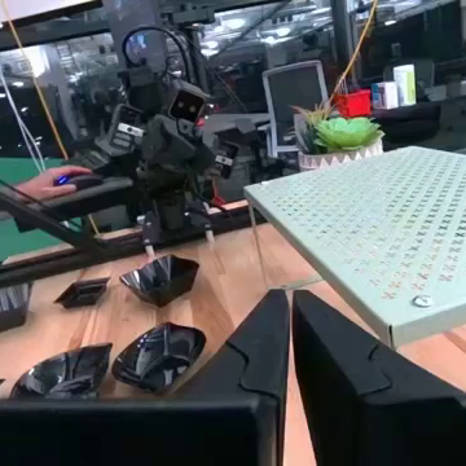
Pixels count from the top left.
Which is nearest the camera out of the glossy black dish at <158, 282> and the glossy black wavy-rimmed plate at <163, 351>?
The glossy black wavy-rimmed plate
Could you tell me whether the glossy black wavy-rimmed plate at <163, 351> would fit into a gap 10 cm wide? True or false?
True
Find the true width of the glossy black dish at <158, 282>.
Approx. 9.1 cm
Kindly provide the distance between the glossy black wavy-rimmed plate at <163, 351> and the glossy black dish at <158, 282>.
Approx. 19.2 cm
